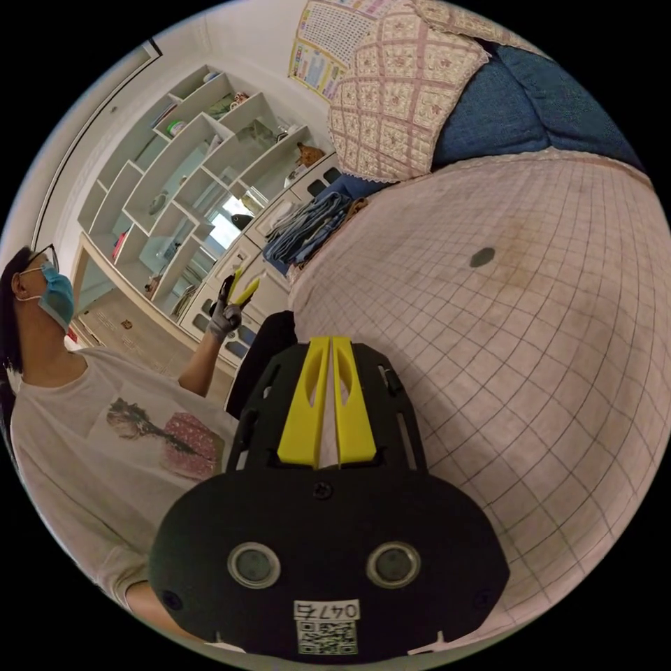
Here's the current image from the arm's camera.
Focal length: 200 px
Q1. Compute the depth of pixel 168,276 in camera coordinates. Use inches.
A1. about 67.8 in

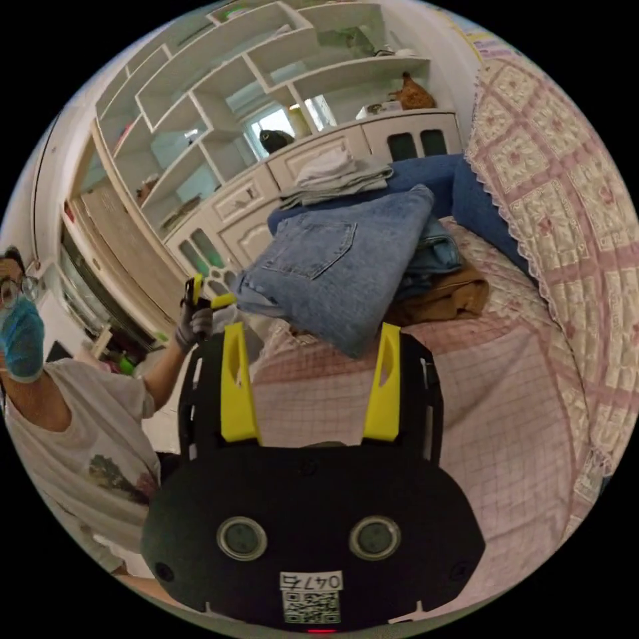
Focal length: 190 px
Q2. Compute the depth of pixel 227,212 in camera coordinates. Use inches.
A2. about 48.5 in

